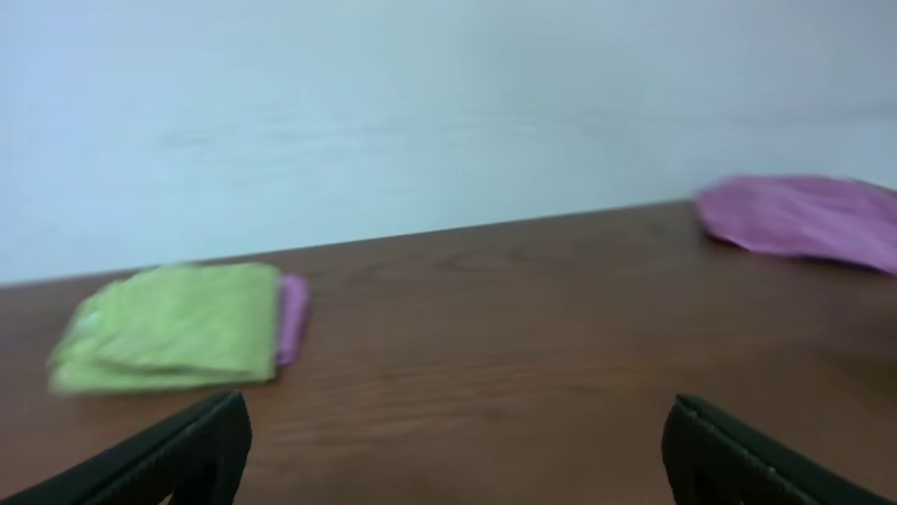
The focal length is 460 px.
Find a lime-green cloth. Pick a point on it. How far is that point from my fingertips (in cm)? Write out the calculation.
Where the fingertips would meet: at (447, 414), depth ≈ 9.5 cm
Lime-green cloth: at (173, 330), depth ≈ 37.0 cm
Ahead = object depth − fingertip depth = 37.0 − 9.5 = 27.5 cm
Right of the fingertips ≈ -22.7 cm
Down from the fingertips ≈ 2.9 cm
Straight-line distance = √(ahead² + right² + down²) = √(27.5² + (-22.7)² + 2.9²) = 35.8 cm
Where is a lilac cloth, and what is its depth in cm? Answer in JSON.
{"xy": [295, 286], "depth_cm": 49.0}
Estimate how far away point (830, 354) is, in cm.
43.5
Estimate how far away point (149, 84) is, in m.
0.53
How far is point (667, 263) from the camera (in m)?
0.59
